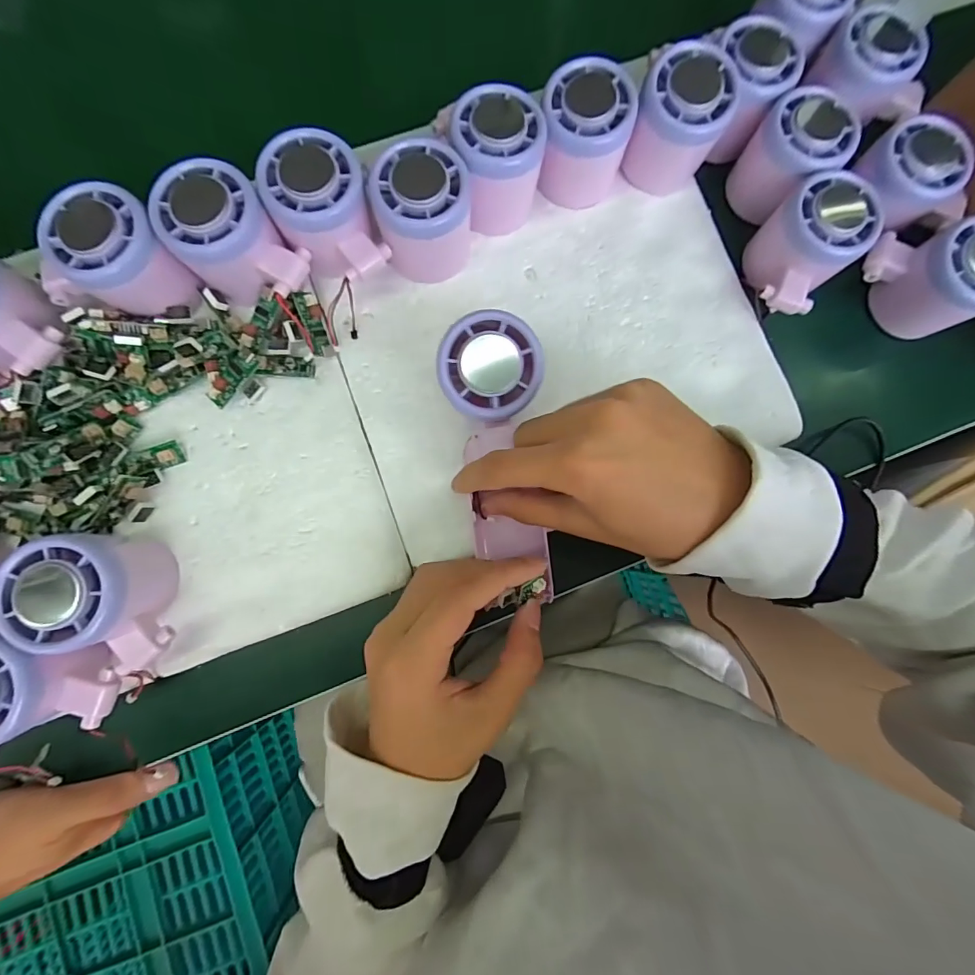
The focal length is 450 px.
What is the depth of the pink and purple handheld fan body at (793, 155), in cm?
29.4
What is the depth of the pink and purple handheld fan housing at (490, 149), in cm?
27.5
